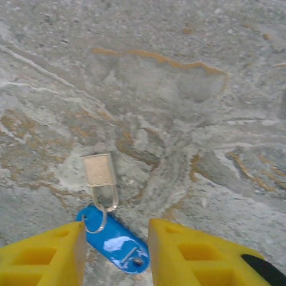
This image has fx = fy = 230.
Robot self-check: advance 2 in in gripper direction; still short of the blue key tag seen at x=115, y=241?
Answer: no
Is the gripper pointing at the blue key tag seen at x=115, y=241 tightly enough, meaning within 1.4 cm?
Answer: no
